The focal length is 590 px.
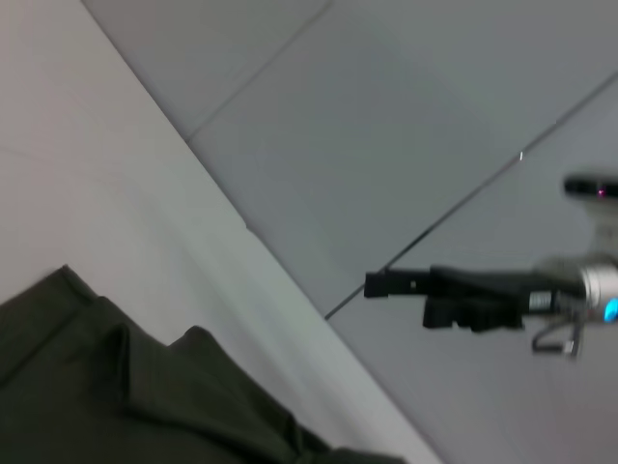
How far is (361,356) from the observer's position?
81.6 cm

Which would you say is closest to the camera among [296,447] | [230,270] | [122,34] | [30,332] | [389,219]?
[30,332]

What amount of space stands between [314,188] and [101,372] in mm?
555

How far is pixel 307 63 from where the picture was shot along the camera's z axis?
34.55 inches

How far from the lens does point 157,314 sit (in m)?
0.456

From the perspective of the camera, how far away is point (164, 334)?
44.2 cm

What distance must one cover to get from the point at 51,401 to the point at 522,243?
62.1 centimetres

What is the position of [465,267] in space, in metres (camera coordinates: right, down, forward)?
(0.216, 0.042, 0.780)

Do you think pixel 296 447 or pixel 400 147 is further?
pixel 400 147

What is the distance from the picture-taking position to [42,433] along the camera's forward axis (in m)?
0.278

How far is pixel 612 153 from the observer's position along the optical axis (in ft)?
2.414

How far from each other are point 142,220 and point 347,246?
0.345 metres

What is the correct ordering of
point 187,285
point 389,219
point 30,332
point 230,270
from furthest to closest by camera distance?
point 389,219, point 230,270, point 187,285, point 30,332

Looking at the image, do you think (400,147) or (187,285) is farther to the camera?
(400,147)

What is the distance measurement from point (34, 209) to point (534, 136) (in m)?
0.608

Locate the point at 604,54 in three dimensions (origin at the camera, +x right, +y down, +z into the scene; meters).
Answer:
(0.380, -0.228, 0.746)

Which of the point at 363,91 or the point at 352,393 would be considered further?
the point at 363,91

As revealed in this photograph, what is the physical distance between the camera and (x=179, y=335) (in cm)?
45.9

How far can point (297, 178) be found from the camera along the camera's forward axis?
34.13 inches

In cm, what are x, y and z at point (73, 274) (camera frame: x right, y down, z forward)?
(-14.9, 2.5, 38.6)

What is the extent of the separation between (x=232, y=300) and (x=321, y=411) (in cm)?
14.2

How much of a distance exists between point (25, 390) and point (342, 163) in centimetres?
61.7

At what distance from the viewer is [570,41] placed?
760 mm
